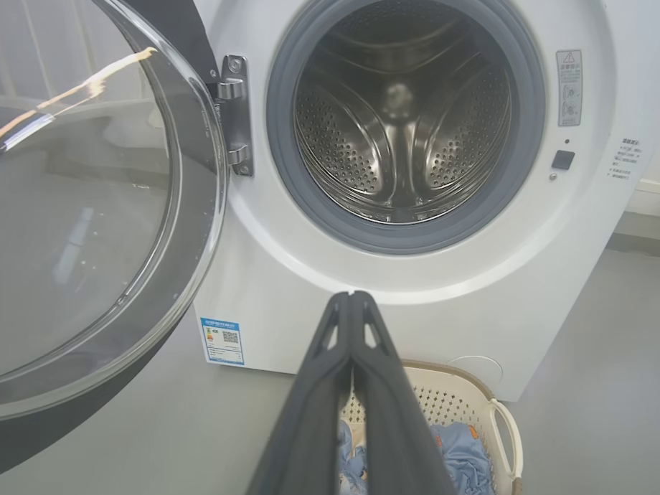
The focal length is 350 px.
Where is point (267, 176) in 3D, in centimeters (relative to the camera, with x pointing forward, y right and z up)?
(44.7, -7.7, 8.8)

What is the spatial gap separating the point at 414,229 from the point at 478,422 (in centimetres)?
29.1

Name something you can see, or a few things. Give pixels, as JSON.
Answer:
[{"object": "open door", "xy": [46, 226]}]

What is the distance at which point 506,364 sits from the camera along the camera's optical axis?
56.3cm

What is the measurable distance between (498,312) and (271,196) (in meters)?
0.361

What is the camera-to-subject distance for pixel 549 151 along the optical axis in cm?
38.7

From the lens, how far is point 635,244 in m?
1.139

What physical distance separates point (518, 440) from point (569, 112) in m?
0.388

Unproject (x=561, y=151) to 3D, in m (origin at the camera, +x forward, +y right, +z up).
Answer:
(0.385, 0.266, 0.111)

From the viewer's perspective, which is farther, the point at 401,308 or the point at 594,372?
the point at 594,372

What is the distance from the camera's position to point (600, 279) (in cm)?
95.7

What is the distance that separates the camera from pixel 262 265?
51.2 cm

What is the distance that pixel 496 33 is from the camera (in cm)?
33.0

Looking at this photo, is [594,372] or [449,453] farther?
[594,372]

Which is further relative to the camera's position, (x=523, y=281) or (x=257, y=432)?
(x=257, y=432)

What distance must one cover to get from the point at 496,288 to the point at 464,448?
0.213 meters

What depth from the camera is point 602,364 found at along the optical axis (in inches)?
27.76

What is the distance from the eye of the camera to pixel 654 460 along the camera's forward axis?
1.756 ft
